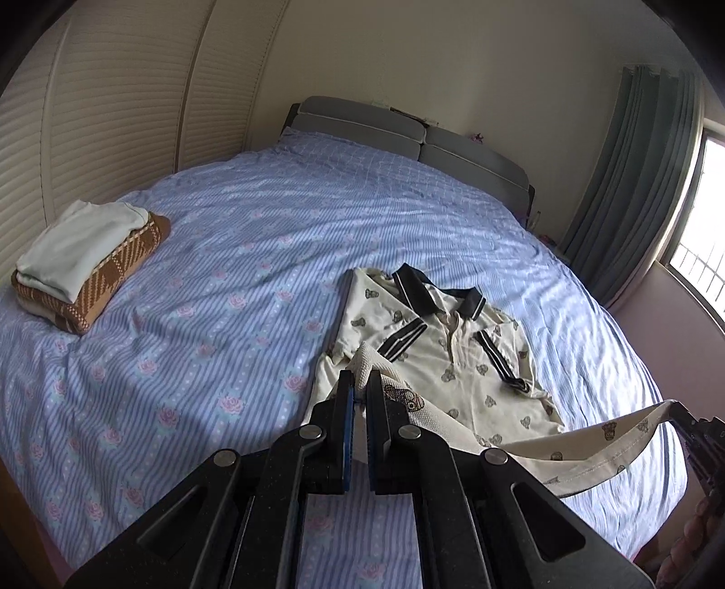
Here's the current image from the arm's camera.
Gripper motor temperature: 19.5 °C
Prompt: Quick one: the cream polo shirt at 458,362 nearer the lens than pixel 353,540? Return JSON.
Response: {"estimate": false}

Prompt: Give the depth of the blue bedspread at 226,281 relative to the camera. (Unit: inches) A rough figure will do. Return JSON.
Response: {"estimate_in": 14}

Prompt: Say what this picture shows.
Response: Dark robotic grippers are holding a cream patterned shirt with a black collar over a bed in a bedroom.

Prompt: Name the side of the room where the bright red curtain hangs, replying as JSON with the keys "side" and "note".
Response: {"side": "right", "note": "The curtain is grey-green, not bright red."}

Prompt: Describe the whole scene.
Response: A bed with a blue striped, flowered cover fills most of a bedroom, with a grey headboard at the far end. A cream shirt with dark trim lies on it, partly lifted by dark grippers, and a stack of folded fabric sits on the left. Pale louvred panels line the left side, and a curtain hangs beside a window on the right.

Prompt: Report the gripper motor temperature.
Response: 19.5 °C

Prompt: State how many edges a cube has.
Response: Twelve edges

